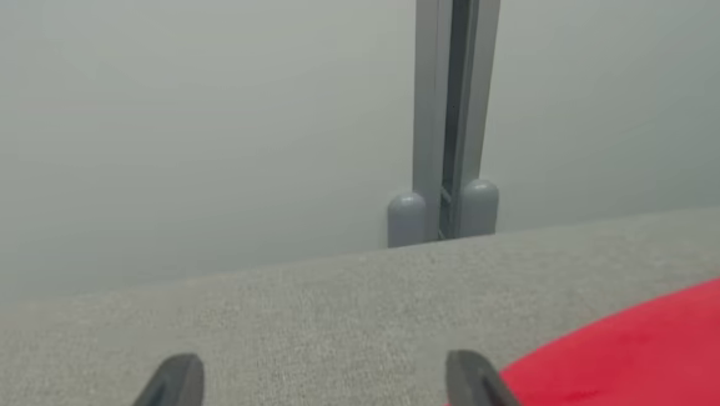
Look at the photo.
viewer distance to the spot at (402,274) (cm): 32.9
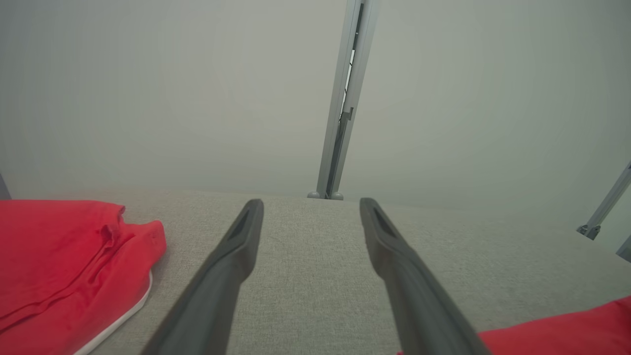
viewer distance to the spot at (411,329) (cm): 6.1
